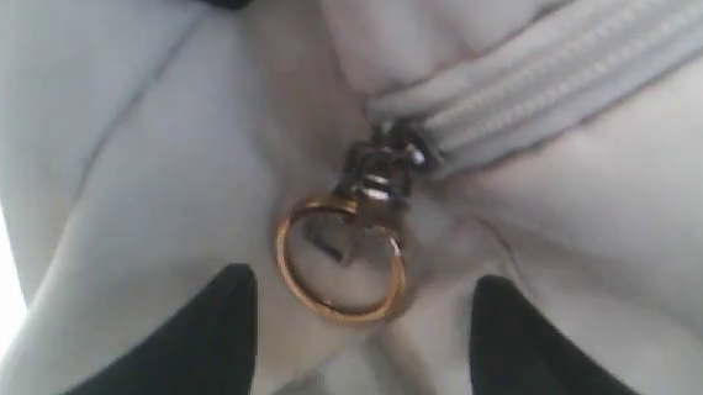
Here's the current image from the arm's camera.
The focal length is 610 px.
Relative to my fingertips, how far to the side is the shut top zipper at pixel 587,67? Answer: right 3.4cm
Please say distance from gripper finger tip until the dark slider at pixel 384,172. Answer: roughly 3.4cm
